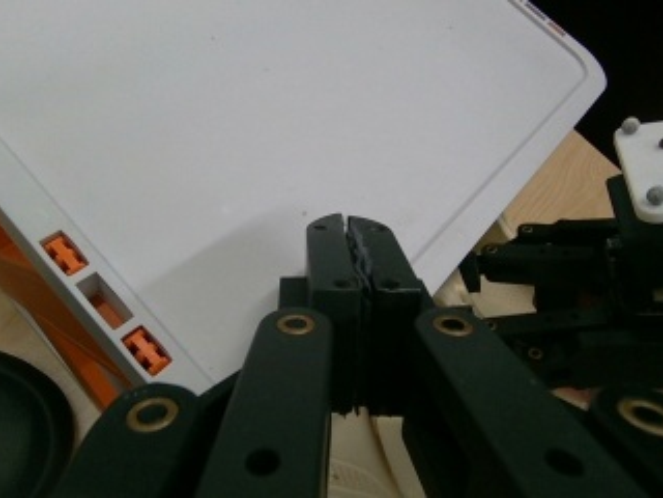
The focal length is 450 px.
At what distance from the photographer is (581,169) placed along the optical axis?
1.639ft

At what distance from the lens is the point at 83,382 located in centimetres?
18.9

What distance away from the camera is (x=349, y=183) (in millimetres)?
131

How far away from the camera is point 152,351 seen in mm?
87

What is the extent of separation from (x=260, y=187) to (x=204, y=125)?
0.02 meters

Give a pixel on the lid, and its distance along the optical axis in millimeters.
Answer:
[222, 133], 123 millimeters

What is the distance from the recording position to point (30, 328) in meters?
0.23

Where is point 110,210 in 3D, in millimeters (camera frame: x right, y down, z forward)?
(-51, -9, 99)

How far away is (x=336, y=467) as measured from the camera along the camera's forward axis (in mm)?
255

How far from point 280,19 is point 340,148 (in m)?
0.06

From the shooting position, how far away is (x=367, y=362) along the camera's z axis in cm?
8.3

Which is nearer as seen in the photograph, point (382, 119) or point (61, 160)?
point (61, 160)

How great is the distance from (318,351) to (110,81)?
0.10 metres

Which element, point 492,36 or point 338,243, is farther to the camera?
point 492,36

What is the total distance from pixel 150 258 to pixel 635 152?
167 mm

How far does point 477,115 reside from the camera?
6.66 inches

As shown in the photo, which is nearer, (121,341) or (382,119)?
(121,341)

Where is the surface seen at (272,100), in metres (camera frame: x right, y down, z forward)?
(-0.018, -0.045, 0.136)
